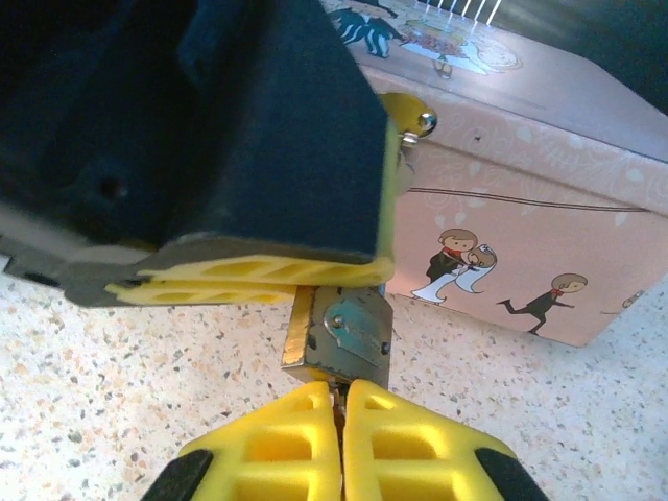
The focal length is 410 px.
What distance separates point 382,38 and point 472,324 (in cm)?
13.8

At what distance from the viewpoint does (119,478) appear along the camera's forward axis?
0.130 m

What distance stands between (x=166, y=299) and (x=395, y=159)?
0.181ft

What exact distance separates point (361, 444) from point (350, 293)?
3.8cm

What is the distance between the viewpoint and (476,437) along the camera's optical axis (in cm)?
6.7

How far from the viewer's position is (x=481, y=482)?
56mm

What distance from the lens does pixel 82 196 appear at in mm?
42

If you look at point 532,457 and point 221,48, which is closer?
point 221,48

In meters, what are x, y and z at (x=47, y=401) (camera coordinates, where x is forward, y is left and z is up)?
(0.139, 0.099, -0.051)

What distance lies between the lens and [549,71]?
0.630 feet

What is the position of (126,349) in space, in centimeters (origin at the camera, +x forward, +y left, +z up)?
(15.8, 8.1, -3.7)

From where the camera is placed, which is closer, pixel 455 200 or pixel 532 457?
pixel 455 200

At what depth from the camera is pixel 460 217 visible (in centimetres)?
15.1

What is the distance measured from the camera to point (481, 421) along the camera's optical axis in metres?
0.173

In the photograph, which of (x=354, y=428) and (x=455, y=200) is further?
(x=455, y=200)

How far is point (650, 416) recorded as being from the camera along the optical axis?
0.638ft

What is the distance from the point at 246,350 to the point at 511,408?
0.390 feet
